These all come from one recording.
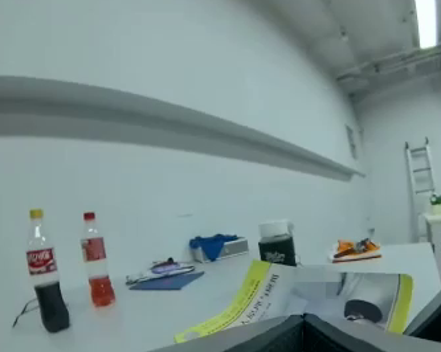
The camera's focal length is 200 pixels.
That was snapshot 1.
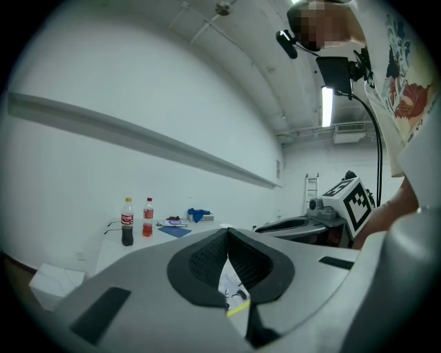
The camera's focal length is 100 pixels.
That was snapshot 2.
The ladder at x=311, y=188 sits 2.73 meters from the camera.
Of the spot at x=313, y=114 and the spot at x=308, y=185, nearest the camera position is the spot at x=313, y=114.
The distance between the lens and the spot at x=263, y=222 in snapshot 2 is 2.47 meters.
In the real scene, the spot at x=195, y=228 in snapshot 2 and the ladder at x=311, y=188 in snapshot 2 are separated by 3.57 meters, point to point.
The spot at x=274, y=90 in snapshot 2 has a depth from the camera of 1.77 meters.
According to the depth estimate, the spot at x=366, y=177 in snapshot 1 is 2.95 meters from the camera.
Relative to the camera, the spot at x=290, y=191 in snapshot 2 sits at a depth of 3.17 meters.
